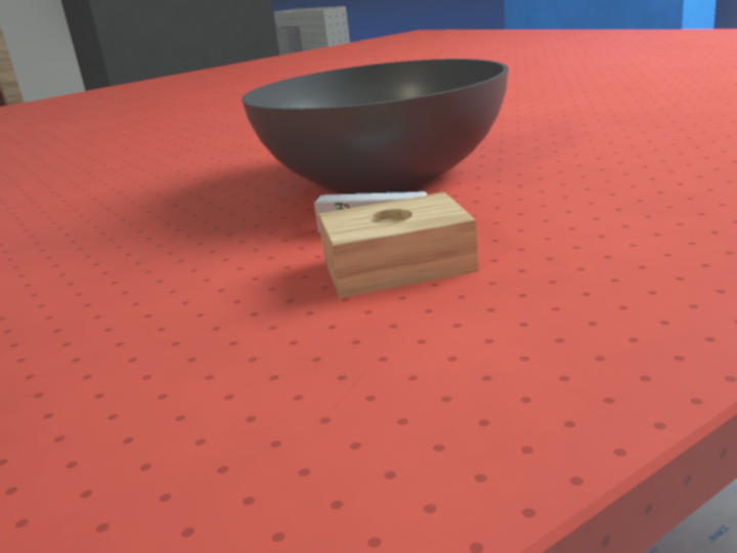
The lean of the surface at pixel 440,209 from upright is 90°.
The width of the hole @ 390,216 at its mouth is 2 centimetres.
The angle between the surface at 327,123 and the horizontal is 82°.
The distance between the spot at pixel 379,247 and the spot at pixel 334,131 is 11 centimetres.
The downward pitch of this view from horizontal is 23°.
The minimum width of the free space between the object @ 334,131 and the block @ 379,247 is 6 centimetres.
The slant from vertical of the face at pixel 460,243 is 0°.
